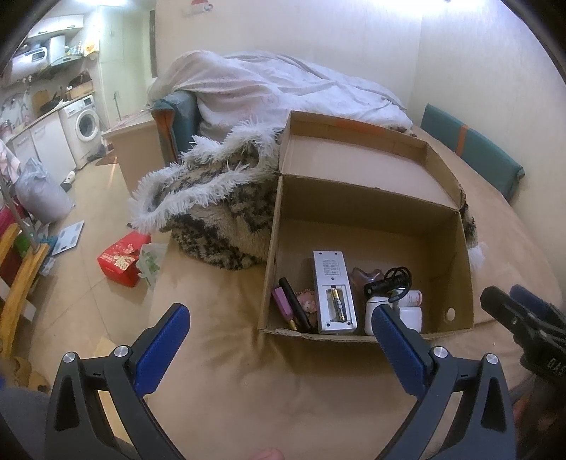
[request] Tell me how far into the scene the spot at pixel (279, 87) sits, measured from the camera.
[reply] About 96.0 cm from the camera.
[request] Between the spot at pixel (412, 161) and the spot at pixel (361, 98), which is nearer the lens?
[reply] I'd say the spot at pixel (412, 161).
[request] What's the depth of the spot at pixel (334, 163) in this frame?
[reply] It's roughly 29.2 cm from the lens.
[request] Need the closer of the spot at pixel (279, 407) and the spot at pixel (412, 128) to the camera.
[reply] The spot at pixel (279, 407).
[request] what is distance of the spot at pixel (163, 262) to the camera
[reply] Its depth is about 34.0 cm.
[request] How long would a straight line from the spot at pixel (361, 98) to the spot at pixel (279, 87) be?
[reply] I get 48.0 cm.
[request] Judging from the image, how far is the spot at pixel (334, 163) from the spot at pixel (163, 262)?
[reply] Best guess: 32.2 cm.
